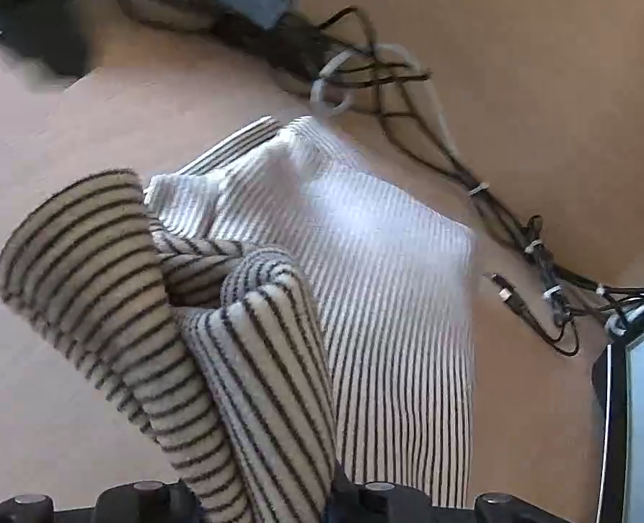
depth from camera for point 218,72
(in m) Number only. 0.435
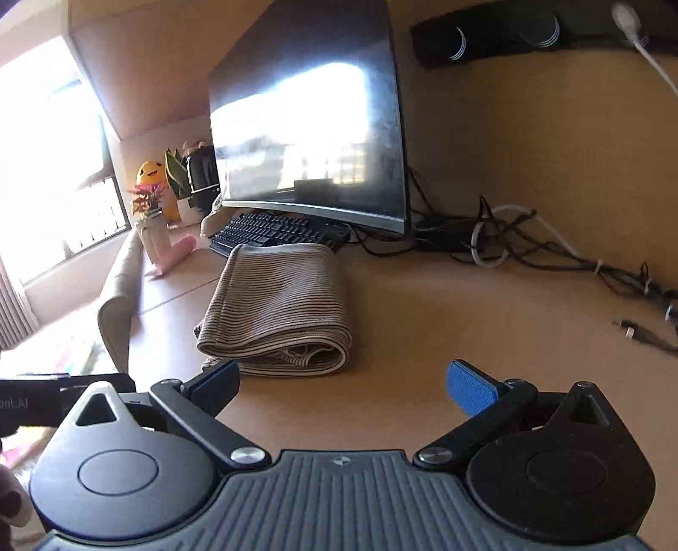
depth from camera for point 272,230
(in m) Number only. 0.624
